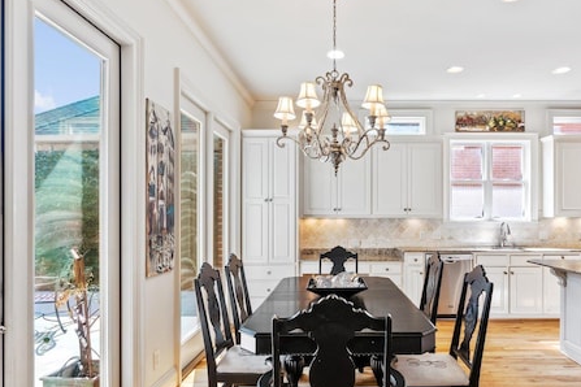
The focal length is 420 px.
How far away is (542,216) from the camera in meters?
5.50

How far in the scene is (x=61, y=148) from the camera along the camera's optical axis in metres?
2.26

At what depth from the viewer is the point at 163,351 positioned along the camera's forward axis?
3.04 meters

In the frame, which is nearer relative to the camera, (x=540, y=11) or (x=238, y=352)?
(x=238, y=352)

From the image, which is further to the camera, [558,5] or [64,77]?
[558,5]

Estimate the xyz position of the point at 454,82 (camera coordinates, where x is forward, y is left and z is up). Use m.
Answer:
(5.03, -2.01, 1.36)

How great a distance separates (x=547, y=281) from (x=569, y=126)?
7.65 feet

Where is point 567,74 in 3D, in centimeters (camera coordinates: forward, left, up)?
(459, -319, 137)

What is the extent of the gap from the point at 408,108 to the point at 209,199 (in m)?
3.18

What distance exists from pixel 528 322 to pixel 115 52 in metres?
5.29

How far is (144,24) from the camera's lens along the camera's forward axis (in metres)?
2.91

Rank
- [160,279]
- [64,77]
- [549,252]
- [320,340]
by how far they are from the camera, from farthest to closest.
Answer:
[549,252] > [160,279] > [64,77] > [320,340]

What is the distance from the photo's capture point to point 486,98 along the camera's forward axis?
565cm

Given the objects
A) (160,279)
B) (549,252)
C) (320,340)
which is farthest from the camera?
(549,252)

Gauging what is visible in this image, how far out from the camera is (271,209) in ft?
17.4

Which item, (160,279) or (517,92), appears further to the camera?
(517,92)

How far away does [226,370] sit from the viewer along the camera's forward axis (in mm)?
2414

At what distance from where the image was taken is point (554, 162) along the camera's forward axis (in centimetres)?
525

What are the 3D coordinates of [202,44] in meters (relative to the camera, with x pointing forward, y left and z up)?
(3.98, 0.78, 1.33)

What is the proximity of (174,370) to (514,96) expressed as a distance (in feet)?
17.4

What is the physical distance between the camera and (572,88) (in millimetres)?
5099

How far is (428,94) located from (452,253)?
2164 millimetres

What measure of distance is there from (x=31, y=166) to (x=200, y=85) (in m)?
2.21
